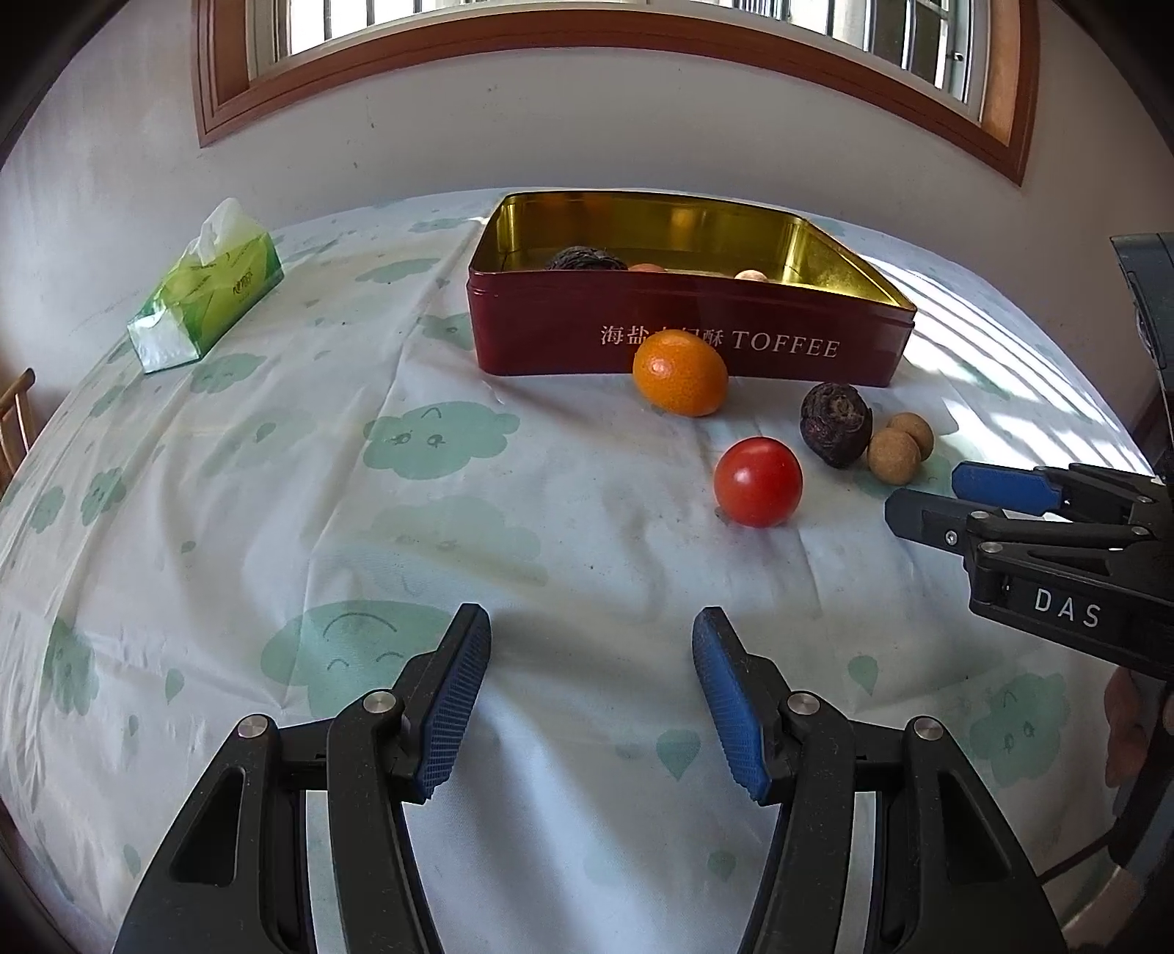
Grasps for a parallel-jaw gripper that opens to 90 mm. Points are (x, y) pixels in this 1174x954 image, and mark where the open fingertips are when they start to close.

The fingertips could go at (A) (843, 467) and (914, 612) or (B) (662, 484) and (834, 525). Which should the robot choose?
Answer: B

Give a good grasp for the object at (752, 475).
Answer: [[727, 434], [779, 584]]

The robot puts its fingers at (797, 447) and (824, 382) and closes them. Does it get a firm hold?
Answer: No

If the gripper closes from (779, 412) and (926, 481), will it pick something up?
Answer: Yes

